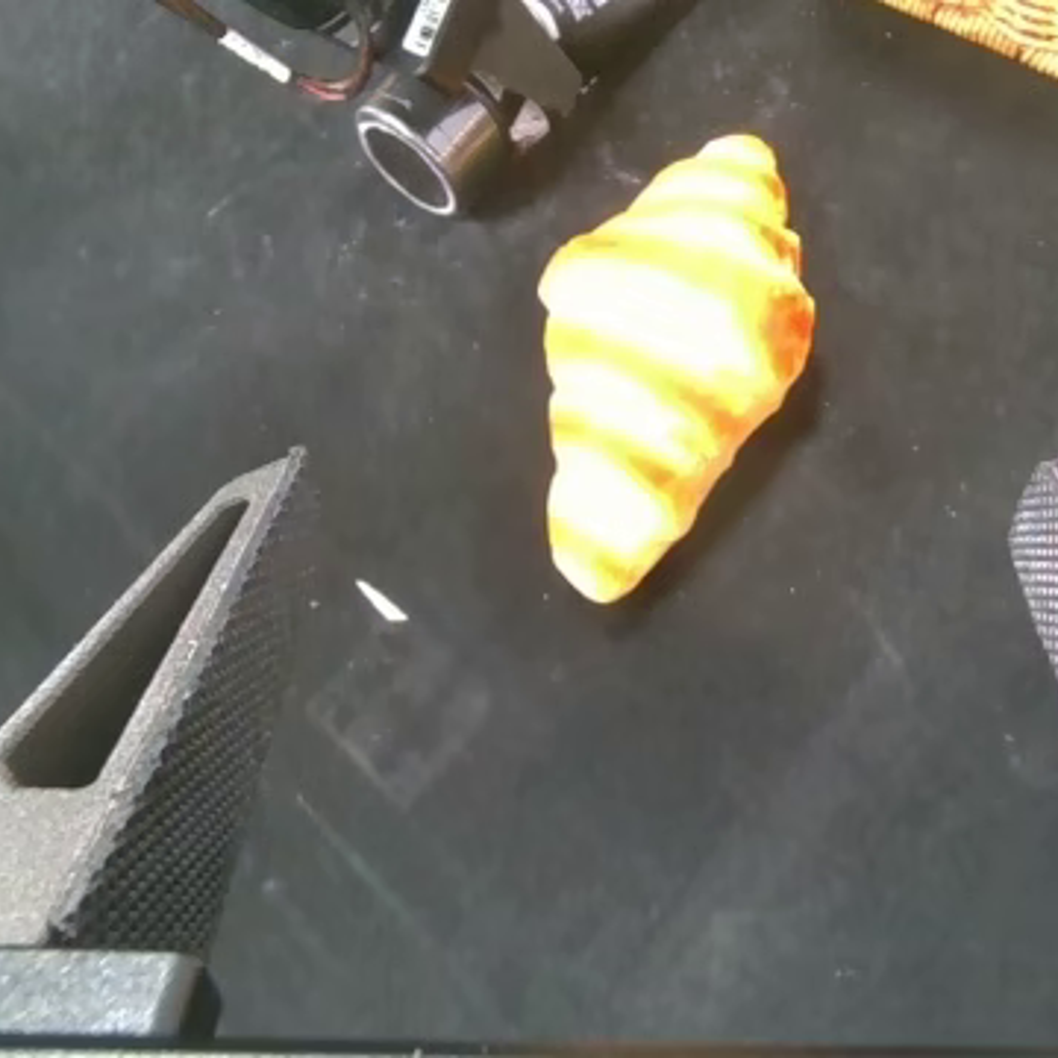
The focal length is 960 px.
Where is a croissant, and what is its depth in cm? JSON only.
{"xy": [671, 371], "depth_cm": 26.9}
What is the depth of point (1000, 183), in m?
0.302
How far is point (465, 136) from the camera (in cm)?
31.3
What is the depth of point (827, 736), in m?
0.271
